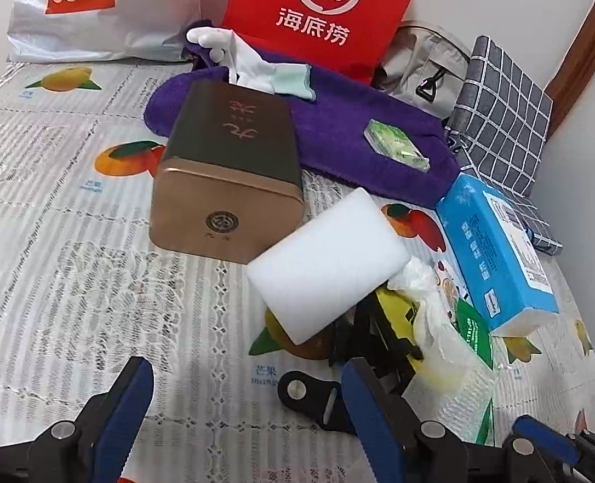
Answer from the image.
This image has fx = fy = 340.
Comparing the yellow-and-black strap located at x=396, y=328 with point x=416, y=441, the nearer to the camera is point x=416, y=441.
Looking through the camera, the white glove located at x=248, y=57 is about 13.9 inches away.
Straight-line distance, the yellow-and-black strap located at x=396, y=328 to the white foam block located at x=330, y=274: 2.4 inches.
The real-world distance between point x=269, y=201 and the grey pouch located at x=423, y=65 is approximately 17.5 inches.
